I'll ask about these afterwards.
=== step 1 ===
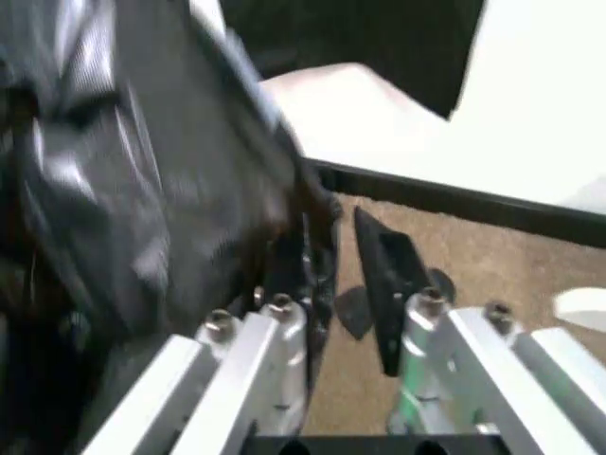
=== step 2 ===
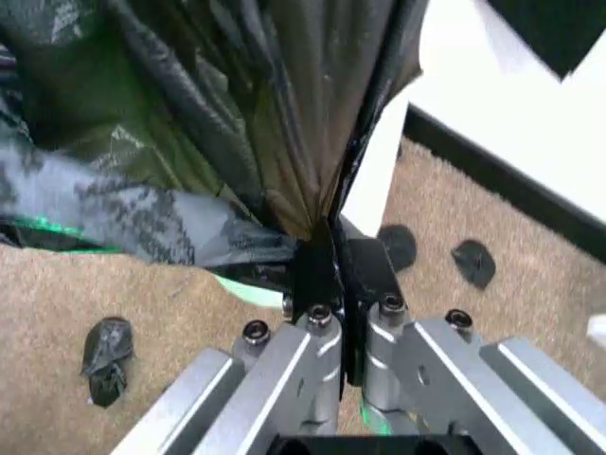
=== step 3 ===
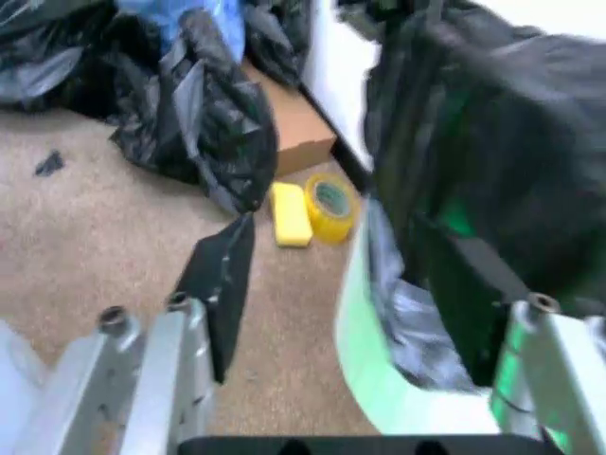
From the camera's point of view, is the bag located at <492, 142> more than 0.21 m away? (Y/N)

N.

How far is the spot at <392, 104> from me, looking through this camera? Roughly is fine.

0.22 m from the camera.

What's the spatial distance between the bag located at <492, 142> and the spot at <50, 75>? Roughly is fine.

roughly 0.68 m

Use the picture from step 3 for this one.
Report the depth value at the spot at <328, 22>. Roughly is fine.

0.79 m or so.

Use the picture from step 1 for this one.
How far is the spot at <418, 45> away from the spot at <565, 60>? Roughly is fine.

Roughly 0.16 m.

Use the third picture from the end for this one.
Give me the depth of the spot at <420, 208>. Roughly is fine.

Depth: 0.54 m.

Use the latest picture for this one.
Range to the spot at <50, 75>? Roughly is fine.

Its depth is about 0.54 m.

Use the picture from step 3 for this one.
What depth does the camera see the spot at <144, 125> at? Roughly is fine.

It's 0.56 m away.

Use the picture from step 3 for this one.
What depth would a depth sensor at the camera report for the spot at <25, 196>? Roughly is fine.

I'd say 0.48 m.

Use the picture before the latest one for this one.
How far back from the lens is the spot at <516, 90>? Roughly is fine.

0.42 m.

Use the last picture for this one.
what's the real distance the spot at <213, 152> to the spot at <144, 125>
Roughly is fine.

approx 0.14 m

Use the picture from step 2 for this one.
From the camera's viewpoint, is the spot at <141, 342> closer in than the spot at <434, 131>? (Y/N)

Y.

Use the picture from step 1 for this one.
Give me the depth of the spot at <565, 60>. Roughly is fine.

Depth: 0.33 m.

